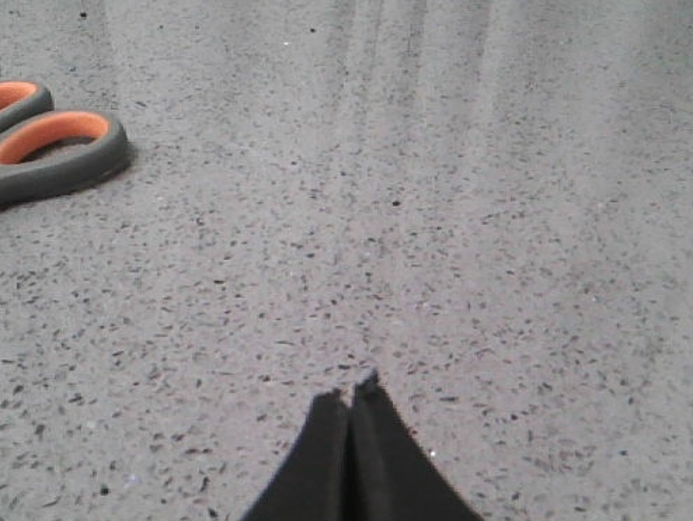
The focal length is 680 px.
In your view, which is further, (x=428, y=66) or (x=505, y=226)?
(x=428, y=66)

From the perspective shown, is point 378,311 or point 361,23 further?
point 361,23

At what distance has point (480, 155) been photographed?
27.5 centimetres

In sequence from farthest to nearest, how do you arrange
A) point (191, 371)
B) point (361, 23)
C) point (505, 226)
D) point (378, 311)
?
1. point (361, 23)
2. point (505, 226)
3. point (378, 311)
4. point (191, 371)

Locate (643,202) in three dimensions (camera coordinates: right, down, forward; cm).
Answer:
(10.9, -2.1, 25.2)

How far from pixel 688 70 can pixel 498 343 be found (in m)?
0.243

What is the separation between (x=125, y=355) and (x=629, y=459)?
12.8cm

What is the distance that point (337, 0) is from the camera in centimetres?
41.8

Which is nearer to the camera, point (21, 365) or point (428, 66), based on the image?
point (21, 365)

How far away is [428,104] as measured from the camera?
0.309 meters

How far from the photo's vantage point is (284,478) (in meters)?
0.085

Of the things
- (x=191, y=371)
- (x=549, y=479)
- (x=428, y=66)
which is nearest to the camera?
(x=549, y=479)

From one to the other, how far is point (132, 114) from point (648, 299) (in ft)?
0.693

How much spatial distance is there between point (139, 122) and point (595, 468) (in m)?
0.215

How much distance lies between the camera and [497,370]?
0.184m

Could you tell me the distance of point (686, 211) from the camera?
9.82 inches

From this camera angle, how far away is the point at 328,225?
0.232 m

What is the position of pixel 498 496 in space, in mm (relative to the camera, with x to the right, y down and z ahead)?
(34, 53, 154)

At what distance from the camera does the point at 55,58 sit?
0.330 meters

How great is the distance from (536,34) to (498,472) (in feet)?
0.974

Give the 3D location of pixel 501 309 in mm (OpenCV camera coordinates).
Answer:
(46, 15, 203)

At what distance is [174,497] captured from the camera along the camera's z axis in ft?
0.494

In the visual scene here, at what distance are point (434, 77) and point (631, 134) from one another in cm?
9.5
